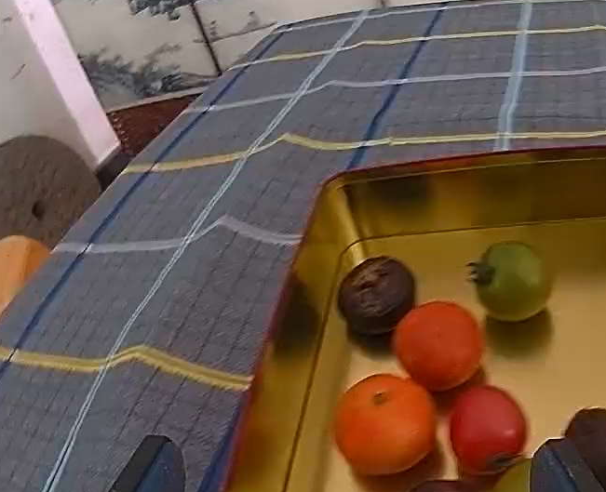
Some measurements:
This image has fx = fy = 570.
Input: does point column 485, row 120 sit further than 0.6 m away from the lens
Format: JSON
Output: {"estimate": false}
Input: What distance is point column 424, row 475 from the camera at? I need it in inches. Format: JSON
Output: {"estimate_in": 8.2}
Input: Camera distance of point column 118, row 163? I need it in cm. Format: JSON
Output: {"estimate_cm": 187.3}
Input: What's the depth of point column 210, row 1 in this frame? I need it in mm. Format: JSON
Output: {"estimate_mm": 1363}
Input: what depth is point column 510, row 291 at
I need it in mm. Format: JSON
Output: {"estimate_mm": 237}
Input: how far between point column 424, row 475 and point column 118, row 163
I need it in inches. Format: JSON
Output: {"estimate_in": 72.3}
